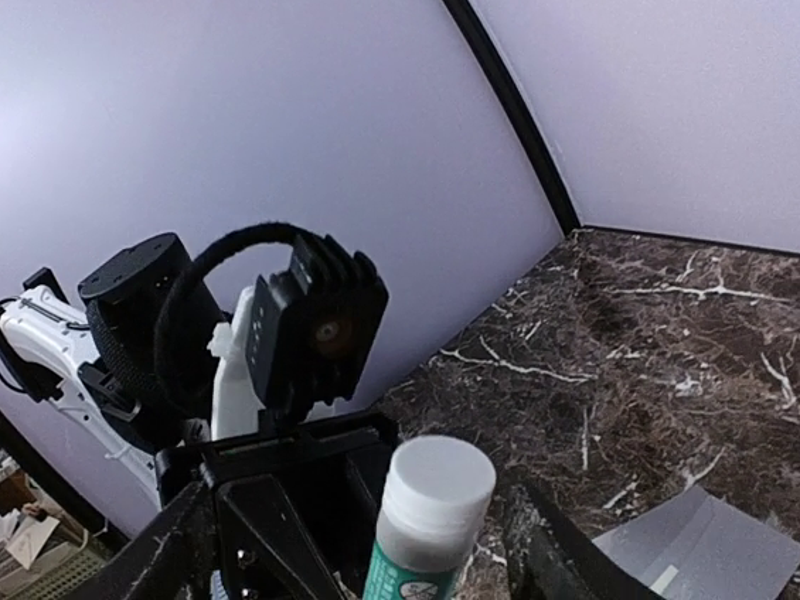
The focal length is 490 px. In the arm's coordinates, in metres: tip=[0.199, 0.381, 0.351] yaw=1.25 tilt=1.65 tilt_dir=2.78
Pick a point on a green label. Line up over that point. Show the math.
Green label: pixel (391, 582)
Going straight down, the gripper lands at: (386, 536)
Offset right in the picture ≈ -0.005 m
Offset up in the picture ≈ -0.005 m
Picture right, in the arm's axes = (cos(yaw), sin(yaw)) = (cos(1.25), sin(1.25)) = (0.315, 0.949)
Picture up, in the arm's axes = (-sin(yaw), cos(yaw)) = (-0.949, 0.315)
Move = offset right × picture right + offset up × picture up = -0.005 × (0.315, 0.949) + (-0.005) × (-0.949, 0.315) = (0.003, -0.006) m
Goal = tip + move = (0.199, 0.381) + (0.003, -0.006) = (0.202, 0.375) m
Distance to move = √(0.003² + (-0.006)²) = 0.007 m
Lined up to begin with (within 0.02 m)? 0.007 < 0.02, so yes
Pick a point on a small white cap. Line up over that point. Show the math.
Small white cap: pixel (442, 479)
Going straight down, the gripper lands at: (386, 536)
Offset right in the picture ≈ 0.018 m
Offset up in the picture ≈ 0.003 m
Picture right, in the arm's axes = (cos(yaw), sin(yaw)) = (cos(1.25), sin(1.25)) = (0.315, 0.949)
Picture up, in the arm's axes = (-sin(yaw), cos(yaw)) = (-0.949, 0.315)
Move = offset right × picture right + offset up × picture up = 0.018 × (0.315, 0.949) + 0.003 × (-0.949, 0.315) = (0.003, 0.018) m
Goal = tip + move = (0.199, 0.381) + (0.003, 0.018) = (0.202, 0.399) m
Distance to move = √(0.003² + 0.018²) = 0.018 m
Lined up to begin with (within 0.02 m)? 0.018 < 0.02, so yes
